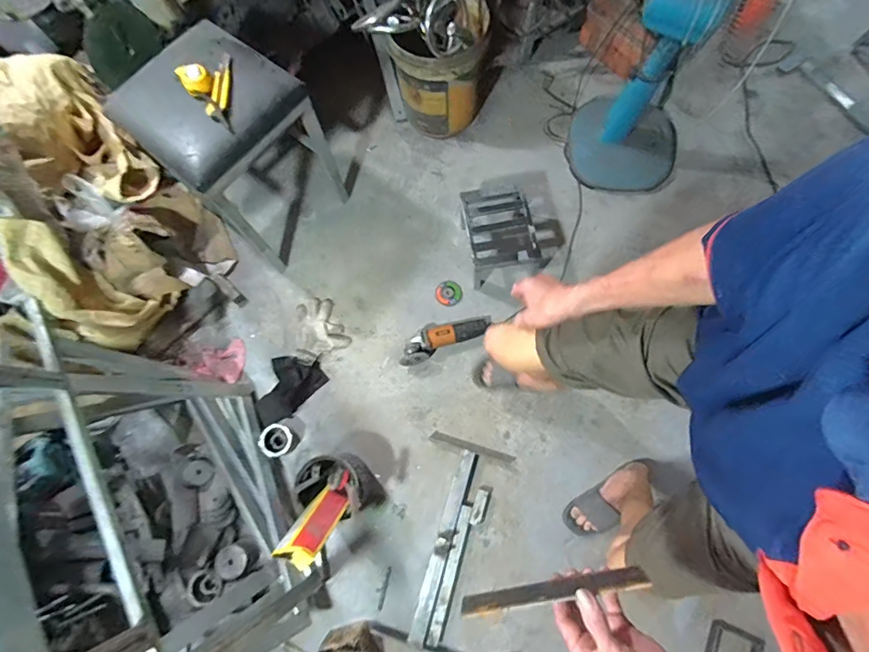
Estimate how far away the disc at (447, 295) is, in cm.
140.2
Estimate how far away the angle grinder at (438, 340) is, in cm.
133.4
